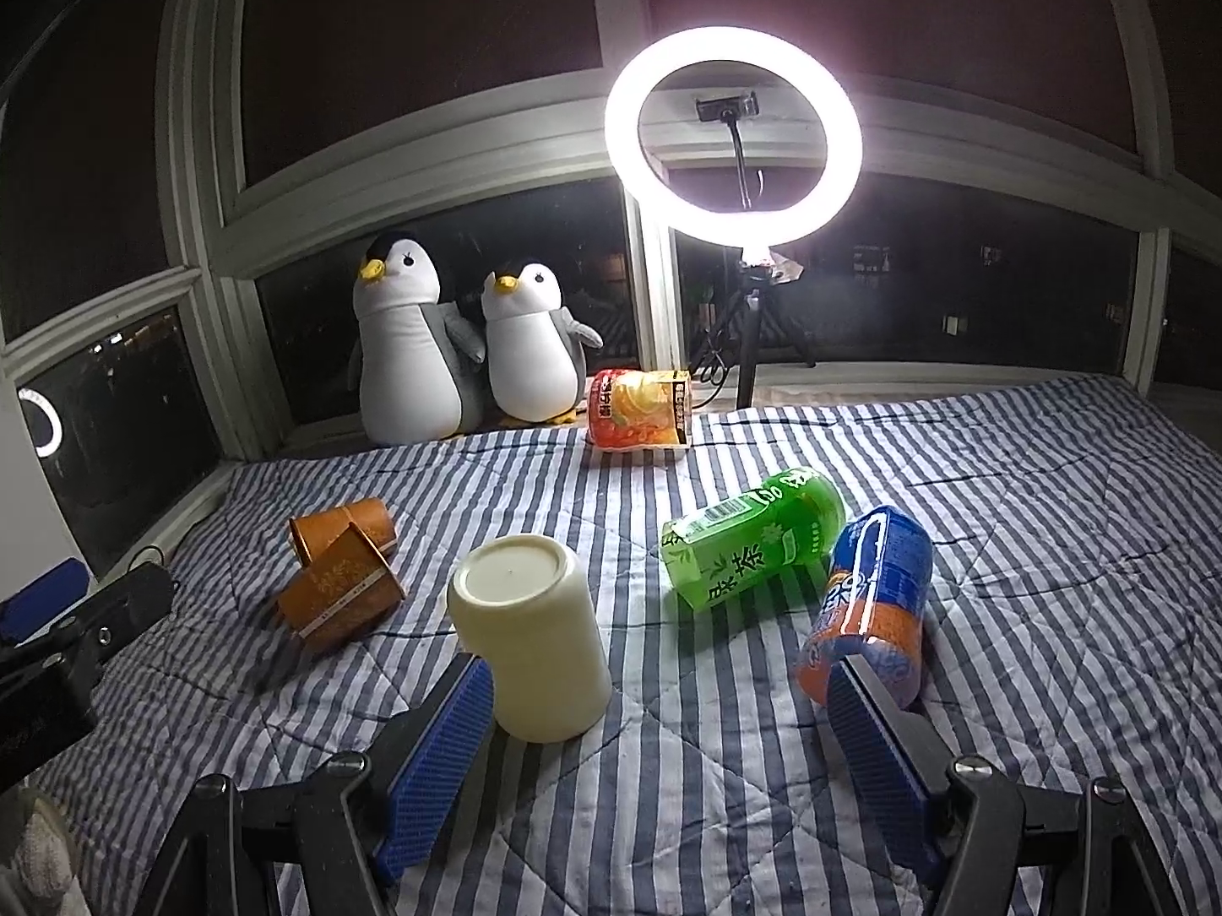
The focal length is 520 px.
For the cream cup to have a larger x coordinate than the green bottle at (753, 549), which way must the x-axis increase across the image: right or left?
left
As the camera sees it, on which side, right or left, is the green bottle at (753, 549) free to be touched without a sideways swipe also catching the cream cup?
right
